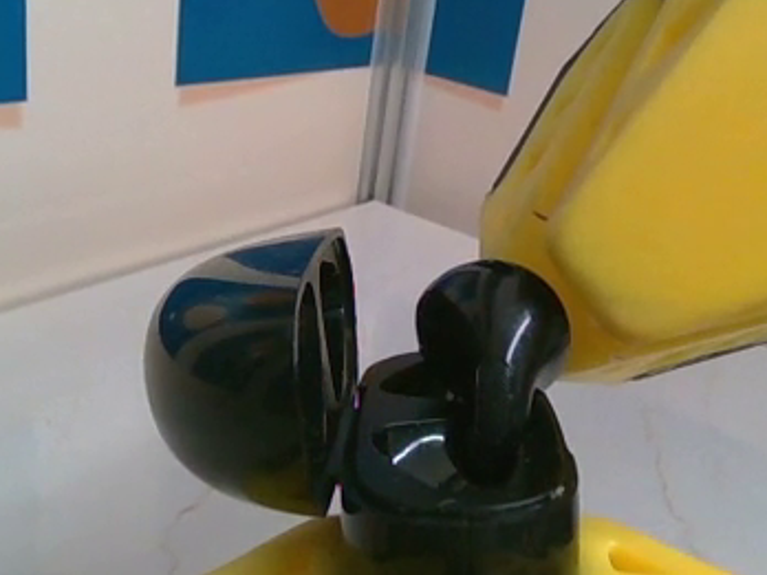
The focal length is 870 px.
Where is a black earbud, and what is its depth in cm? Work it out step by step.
Position in the image: (490, 324)
Opposite edges: (473, 265), (522, 430)
Apparent size = √((522 - 473)² + (430 - 265)²) = 172 px
Real size ≈ 1.7 cm
Depth = focal length × real size / apparent size = 870 × 1.7 / 172 = 8.6 cm
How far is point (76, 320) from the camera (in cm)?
57.0
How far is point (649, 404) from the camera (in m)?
0.587
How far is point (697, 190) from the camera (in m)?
0.078
